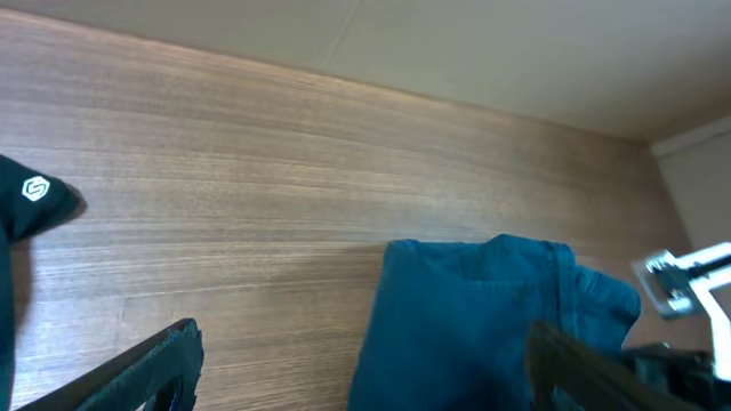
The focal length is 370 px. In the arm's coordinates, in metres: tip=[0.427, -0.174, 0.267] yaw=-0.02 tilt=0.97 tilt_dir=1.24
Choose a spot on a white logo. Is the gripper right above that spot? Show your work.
White logo: at (37, 186)
Spot straight below the gripper: (235, 366)
Error right in the image: about -0.177 m
Error up in the image: about 0.128 m
Image right, in the arm's axes = (cos(yaw), sin(yaw)) = (cos(-0.02), sin(-0.02)) = (1.000, -0.020)
Image up, in the arm's axes = (-sin(yaw), cos(yaw)) = (0.020, 1.000)
Move = error right * image right + error up * image up = -0.177 * (1.000, -0.020) + 0.128 * (0.020, 1.000) = (-0.174, 0.132) m
New position = tip + move = (0.427, -0.174) + (-0.174, 0.132) = (0.253, -0.042) m
Distance to move = sqrt((-0.174)^2 + 0.132^2) = 0.218 m
Lined up (within 0.02 m)? 0.218 >= 0.02, so no
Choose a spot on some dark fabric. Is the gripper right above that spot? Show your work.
Dark fabric: at (31, 211)
Spot straight below the gripper: (235, 366)
Error right in the image: about -0.176 m
Error up in the image: about 0.108 m
Image right, in the arm's axes = (cos(yaw), sin(yaw)) = (cos(-0.02), sin(-0.02)) = (1.000, -0.020)
Image up, in the arm's axes = (-sin(yaw), cos(yaw)) = (0.020, 1.000)
Move = error right * image right + error up * image up = -0.176 * (1.000, -0.020) + 0.108 * (0.020, 1.000) = (-0.174, 0.112) m
New position = tip + move = (0.427, -0.174) + (-0.174, 0.112) = (0.253, -0.062) m
Distance to move = sqrt((-0.174)^2 + 0.112^2) = 0.207 m
Lined up (within 0.02 m)? 0.207 >= 0.02, so no
